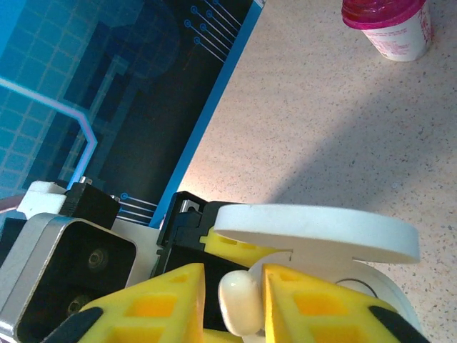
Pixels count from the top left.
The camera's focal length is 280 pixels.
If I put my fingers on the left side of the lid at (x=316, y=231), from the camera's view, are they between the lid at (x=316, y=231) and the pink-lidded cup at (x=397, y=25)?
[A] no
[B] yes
A

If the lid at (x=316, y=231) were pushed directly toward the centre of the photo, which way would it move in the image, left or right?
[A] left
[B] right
A

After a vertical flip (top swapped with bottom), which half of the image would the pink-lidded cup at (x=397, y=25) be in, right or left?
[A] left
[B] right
B

